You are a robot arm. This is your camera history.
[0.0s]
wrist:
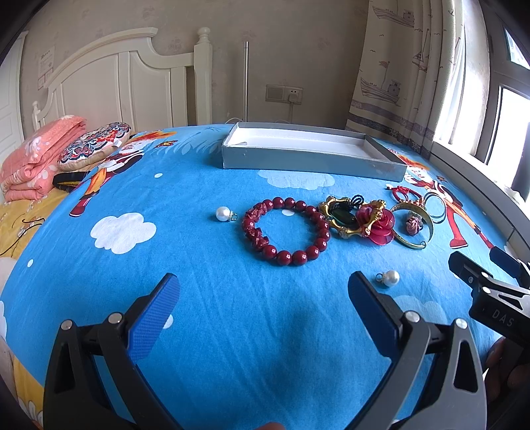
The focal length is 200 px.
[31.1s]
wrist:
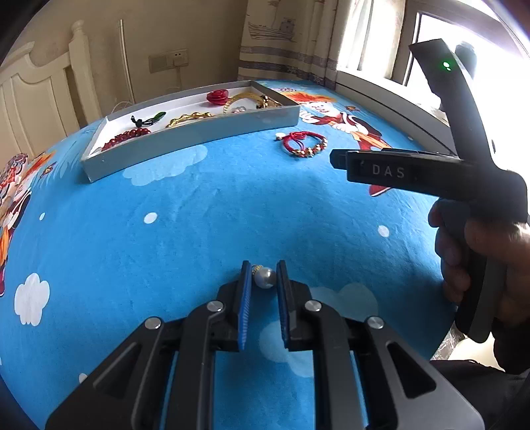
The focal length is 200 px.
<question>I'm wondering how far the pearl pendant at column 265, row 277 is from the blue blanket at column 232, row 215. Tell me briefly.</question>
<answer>Roughly 6.2 centimetres.</answer>
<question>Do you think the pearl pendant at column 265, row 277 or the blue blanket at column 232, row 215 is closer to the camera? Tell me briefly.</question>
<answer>The closer one is the pearl pendant.</answer>
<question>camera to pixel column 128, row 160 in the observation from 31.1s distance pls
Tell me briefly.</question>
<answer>About 19.3 centimetres from the camera.</answer>
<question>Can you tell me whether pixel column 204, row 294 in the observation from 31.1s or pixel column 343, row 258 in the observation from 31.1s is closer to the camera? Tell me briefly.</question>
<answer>Pixel column 204, row 294 in the observation from 31.1s is closer.</answer>
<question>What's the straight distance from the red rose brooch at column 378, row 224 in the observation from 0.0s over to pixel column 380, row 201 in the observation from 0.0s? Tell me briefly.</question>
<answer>Somewhere around 2.5 centimetres.</answer>
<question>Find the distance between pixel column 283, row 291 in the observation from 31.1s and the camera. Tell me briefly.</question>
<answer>Estimated at 9.0 centimetres.</answer>
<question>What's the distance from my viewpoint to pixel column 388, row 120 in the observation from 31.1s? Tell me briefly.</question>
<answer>Depth: 35.3 centimetres.</answer>
